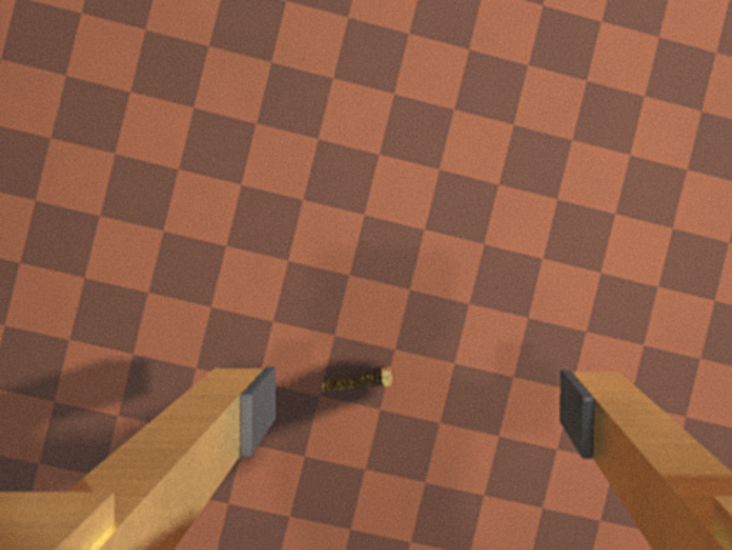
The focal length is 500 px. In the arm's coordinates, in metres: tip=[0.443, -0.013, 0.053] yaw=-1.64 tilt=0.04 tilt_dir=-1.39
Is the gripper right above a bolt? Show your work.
Bolt: at (360, 380)
Where the gripper would land: (412, 321)
Error right in the picture ≈ -0.020 m
Error up in the picture ≈ -0.021 m
Picture right, in the arm's axes = (cos(yaw), sin(yaw)) = (cos(-1.64), sin(-1.64)) = (-0.069, -0.998)
Picture up, in the arm's axes = (-sin(yaw), cos(yaw)) = (0.998, -0.069)
Move = error right × picture right + error up × picture up = -0.020 × (-0.069, -0.998) + (-0.021) × (0.998, -0.069) = (-0.020, 0.021) m
Goal = tip + move = (0.443, -0.013) + (-0.020, 0.021) = (0.423, 0.008) m
Length of the move = √((-0.020)² + 0.021²) = 0.029 m
Lined up (within 0.02 m)? 0.029 ≥ 0.02, so no
